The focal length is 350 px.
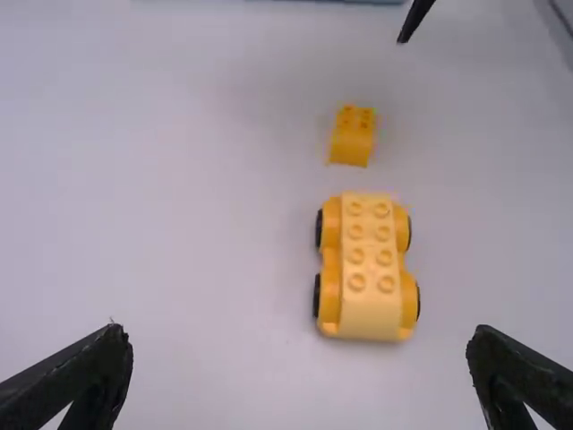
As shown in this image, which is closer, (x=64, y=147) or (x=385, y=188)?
(x=385, y=188)

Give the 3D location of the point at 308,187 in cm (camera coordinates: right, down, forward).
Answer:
(1.1, -2.4, 27.6)

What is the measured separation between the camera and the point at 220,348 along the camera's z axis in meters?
0.21

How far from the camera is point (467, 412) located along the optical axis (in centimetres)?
19.3

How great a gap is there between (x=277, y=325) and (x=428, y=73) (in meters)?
0.29

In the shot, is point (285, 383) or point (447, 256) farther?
point (447, 256)

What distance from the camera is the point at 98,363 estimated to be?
81 mm

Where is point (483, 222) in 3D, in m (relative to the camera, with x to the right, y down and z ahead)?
(0.141, 0.003, 0.259)

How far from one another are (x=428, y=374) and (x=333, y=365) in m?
0.06

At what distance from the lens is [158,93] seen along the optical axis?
13.26 inches

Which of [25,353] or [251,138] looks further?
[251,138]

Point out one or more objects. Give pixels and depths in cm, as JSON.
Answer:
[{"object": "small block", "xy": [354, 137], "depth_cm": 27.7}]

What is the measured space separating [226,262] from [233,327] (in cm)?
4.5

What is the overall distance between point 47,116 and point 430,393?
1.257ft

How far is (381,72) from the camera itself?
0.35 metres

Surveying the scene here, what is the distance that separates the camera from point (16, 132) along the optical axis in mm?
310

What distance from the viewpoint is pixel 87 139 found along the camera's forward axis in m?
0.30

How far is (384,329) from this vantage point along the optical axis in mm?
188
